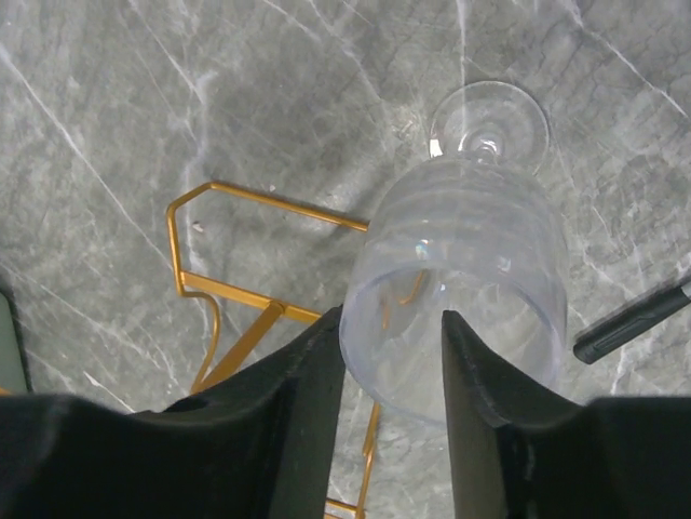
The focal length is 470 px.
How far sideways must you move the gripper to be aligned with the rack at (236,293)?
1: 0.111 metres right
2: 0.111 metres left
2
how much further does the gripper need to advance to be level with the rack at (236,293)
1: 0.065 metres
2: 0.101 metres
2
